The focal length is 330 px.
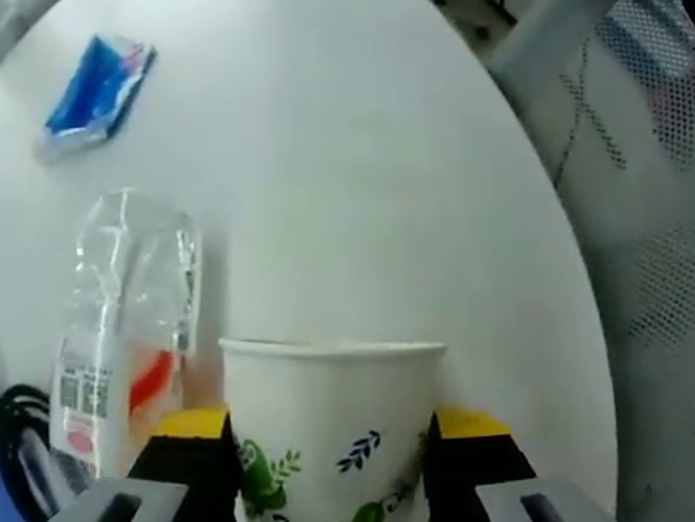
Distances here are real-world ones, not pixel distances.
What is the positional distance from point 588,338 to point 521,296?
4.7cm

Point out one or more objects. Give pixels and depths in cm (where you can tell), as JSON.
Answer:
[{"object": "clear plastic packet", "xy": [123, 323]}, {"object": "blue packet", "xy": [95, 77], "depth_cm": 20.1}, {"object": "white paper cup", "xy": [332, 460], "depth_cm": 6.5}, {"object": "black cable coil", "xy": [22, 443]}]

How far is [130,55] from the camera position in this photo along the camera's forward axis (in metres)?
0.230

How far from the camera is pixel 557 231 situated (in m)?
0.154

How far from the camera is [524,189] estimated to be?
0.164 meters

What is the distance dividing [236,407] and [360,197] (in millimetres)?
118

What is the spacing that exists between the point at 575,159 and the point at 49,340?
0.359 metres

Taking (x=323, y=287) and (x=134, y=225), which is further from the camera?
(x=323, y=287)

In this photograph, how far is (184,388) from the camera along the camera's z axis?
0.130m

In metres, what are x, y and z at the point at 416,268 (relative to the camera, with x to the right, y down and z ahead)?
(0.032, 0.003, 0.149)

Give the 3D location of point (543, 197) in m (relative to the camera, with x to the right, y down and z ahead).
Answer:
(0.112, -0.037, 0.162)

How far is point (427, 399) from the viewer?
3.14 inches

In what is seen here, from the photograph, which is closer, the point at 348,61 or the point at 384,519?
the point at 384,519

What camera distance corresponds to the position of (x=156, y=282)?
4.65 inches

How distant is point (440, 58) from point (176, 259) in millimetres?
225

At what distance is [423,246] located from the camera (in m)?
0.153

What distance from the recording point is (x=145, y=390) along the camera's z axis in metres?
0.093

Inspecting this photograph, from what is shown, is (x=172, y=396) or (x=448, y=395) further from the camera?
(x=448, y=395)
